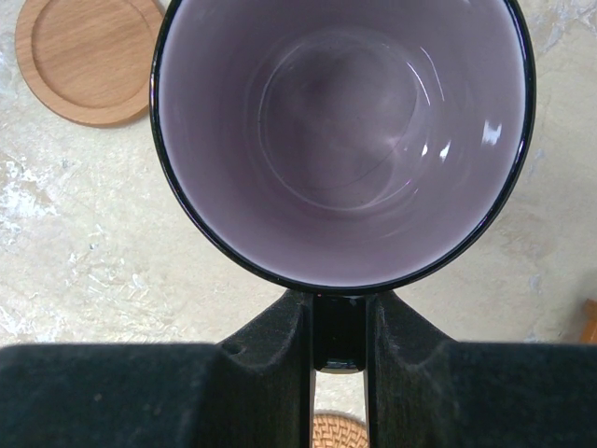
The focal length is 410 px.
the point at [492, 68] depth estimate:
10 centimetres
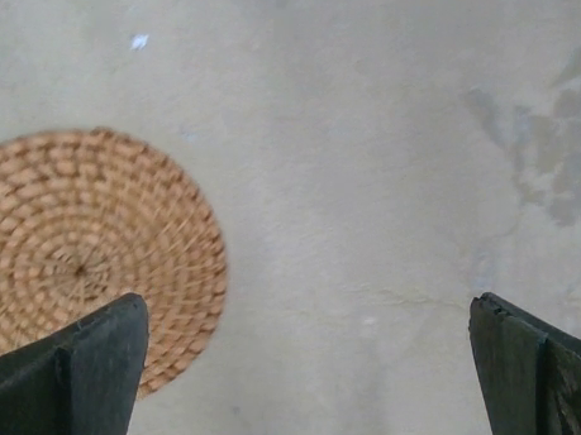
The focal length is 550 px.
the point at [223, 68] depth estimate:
22 centimetres
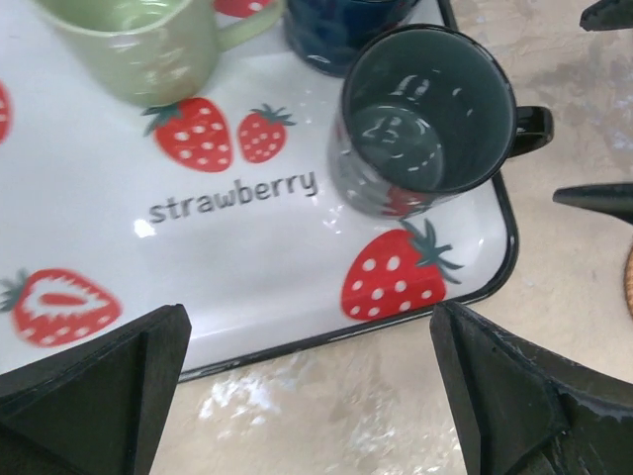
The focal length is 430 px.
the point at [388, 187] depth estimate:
21 centimetres
